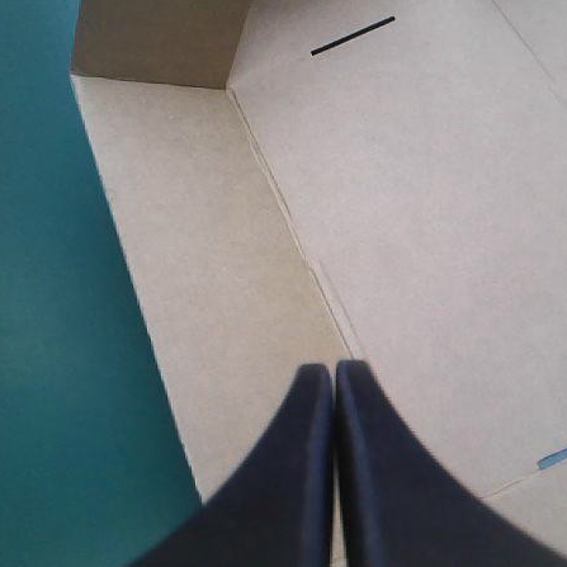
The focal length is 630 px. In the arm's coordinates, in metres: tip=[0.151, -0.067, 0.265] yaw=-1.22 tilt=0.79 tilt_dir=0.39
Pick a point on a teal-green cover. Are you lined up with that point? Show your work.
Teal-green cover: pixel (57, 475)
Where the gripper would land, going straight down: (348, 479)
Gap right in the picture: about -0.146 m
Gap up in the picture: about 0.008 m
Picture right, in the arm's axes = (cos(yaw), sin(yaw)) = (cos(-1.22), sin(-1.22)) = (0.344, -0.939)
Picture up, in the arm's axes = (-sin(yaw), cos(yaw)) = (0.939, 0.344)
Move = gap right * picture right + gap up * picture up = -0.146 * (0.344, -0.939) + 0.008 * (0.939, 0.344) = (-0.043, 0.140) m
New position = tip + move = (0.151, -0.067) + (-0.043, 0.140) = (0.108, 0.073) m
Distance to move = sqrt((-0.043)^2 + 0.140^2) = 0.146 m
Lined up (within 0.02 m)? 0.146 >= 0.02, so no
